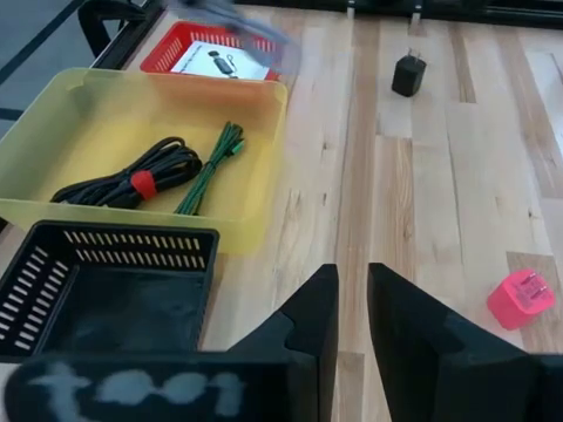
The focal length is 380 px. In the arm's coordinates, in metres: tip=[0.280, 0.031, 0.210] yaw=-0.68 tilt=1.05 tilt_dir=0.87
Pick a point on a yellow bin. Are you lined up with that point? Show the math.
Yellow bin: at (26, 127)
Spot straight below the gripper: below the picture
Error right in the picture ≈ -0.295 m
Error up in the picture ≈ 0.249 m
Picture right, in the arm's axes = (cos(yaw), sin(yaw)) = (cos(-0.68), sin(-0.68)) = (0.778, -0.629)
Picture up, in the arm's axes = (-sin(yaw), cos(yaw)) = (0.629, 0.778)
Move = error right × picture right + error up × picture up = -0.295 × (0.778, -0.629) + 0.249 × (0.629, 0.778) = (-0.073, 0.379) m
New position = tip + move = (0.280, 0.031) + (-0.073, 0.379) = (0.207, 0.410) m
Distance to move = √((-0.073)² + 0.379²) = 0.386 m
Lined up (within 0.02 m)? 0.386 ≥ 0.02, so no
